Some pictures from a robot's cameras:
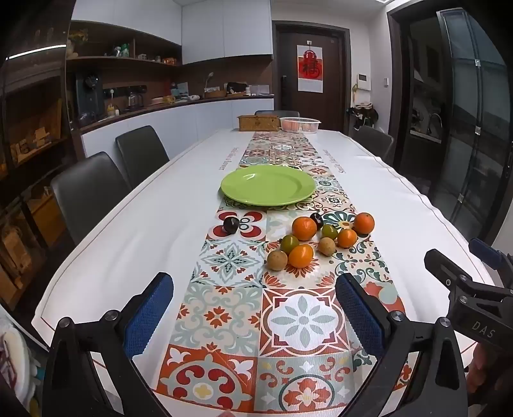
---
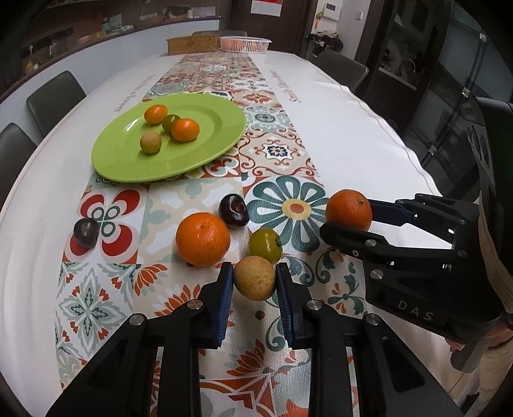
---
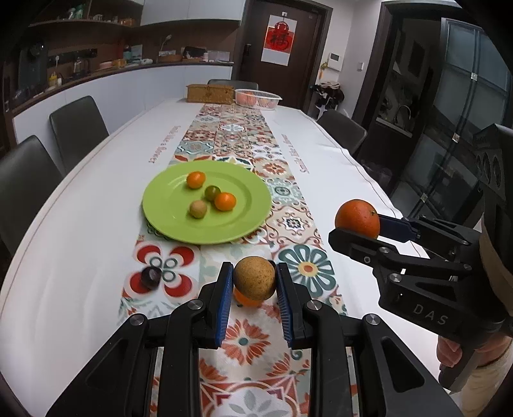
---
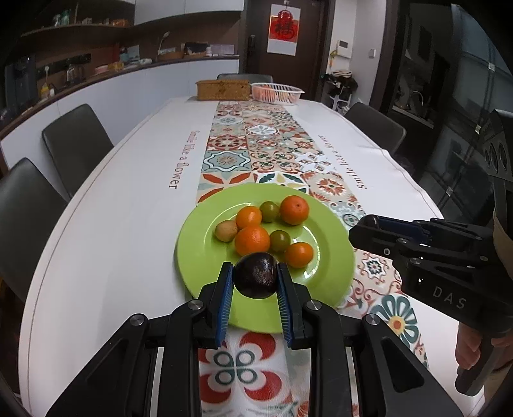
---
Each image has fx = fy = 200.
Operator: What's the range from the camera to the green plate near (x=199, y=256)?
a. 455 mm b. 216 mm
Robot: b
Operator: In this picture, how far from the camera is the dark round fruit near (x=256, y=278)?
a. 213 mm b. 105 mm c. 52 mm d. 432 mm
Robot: b
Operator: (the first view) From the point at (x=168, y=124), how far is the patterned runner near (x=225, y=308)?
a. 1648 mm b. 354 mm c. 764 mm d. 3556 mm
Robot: a
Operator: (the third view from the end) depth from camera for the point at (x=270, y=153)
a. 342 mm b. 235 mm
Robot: b
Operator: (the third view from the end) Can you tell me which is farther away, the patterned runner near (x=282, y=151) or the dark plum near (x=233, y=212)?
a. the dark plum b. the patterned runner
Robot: b
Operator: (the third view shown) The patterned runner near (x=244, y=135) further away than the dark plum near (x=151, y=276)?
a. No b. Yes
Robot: b
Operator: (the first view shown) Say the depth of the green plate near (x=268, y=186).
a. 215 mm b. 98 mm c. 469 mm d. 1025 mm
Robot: c
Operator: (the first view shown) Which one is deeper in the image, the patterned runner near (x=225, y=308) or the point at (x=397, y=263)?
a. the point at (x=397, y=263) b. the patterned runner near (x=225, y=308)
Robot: a
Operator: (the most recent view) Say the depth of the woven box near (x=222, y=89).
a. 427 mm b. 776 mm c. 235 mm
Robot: b
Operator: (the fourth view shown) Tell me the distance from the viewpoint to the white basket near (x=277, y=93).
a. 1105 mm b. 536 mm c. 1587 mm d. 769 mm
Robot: d
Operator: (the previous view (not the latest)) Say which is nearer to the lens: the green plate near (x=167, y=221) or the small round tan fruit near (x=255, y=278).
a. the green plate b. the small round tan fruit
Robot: b
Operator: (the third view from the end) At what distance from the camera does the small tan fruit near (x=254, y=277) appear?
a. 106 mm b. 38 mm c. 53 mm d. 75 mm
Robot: a
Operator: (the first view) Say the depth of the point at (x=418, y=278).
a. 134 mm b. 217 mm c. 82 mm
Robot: b
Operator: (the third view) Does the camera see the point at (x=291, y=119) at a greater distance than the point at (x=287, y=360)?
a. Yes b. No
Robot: a
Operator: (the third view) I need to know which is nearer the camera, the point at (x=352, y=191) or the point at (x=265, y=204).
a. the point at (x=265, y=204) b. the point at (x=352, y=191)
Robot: a
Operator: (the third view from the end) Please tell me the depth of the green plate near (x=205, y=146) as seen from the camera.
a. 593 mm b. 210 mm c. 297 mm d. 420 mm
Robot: b
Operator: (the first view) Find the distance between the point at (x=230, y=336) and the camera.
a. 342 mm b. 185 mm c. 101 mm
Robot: b
